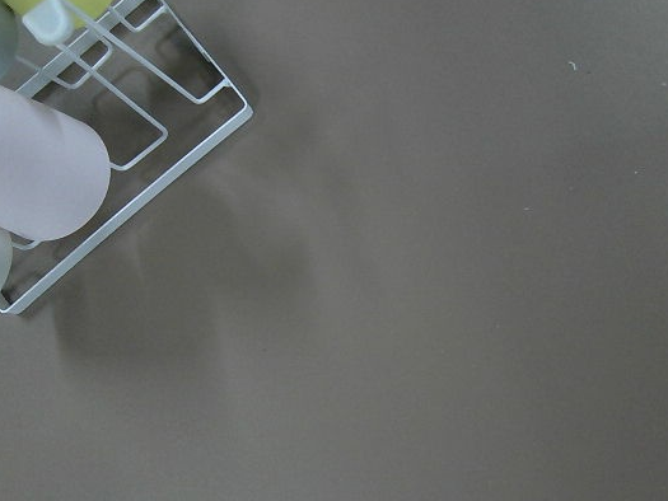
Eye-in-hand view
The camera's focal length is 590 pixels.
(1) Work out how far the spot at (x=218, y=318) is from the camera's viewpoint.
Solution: Around 414mm
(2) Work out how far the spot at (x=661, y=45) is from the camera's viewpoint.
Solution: Around 397mm
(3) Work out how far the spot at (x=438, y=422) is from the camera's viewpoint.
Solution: Around 378mm
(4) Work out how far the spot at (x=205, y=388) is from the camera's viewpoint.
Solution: Around 407mm
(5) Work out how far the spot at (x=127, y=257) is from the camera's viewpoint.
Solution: Around 432mm
